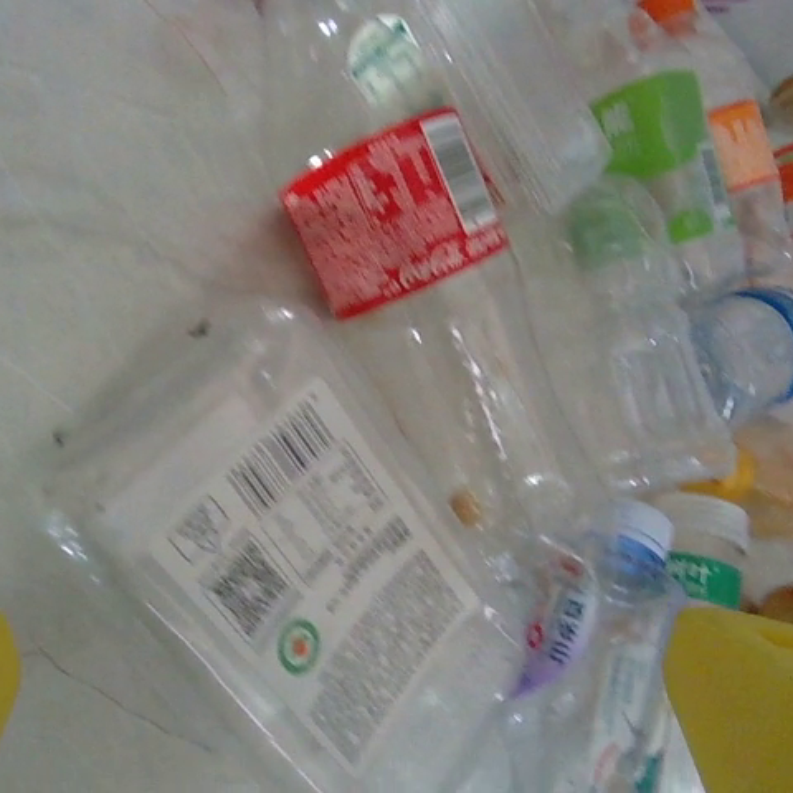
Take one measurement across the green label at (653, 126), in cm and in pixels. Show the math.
Actual size ≈ 4.1 cm
Endpoints: (640, 79), (666, 173)
Size in the image = √((666 - 640)² + (173 - 79)²) = 98 px
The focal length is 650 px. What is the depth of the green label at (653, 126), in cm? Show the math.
Distance = focal length × actual size / size in the image = 650 × 4.1 / 98 = 27.2 cm
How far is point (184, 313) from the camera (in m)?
0.203
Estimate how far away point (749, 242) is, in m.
0.319
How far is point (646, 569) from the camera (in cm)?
25.5
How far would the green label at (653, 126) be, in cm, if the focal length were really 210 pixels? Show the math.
Distance = focal length × actual size / size in the image = 210 × 4.1 / 98 = 8.8 cm
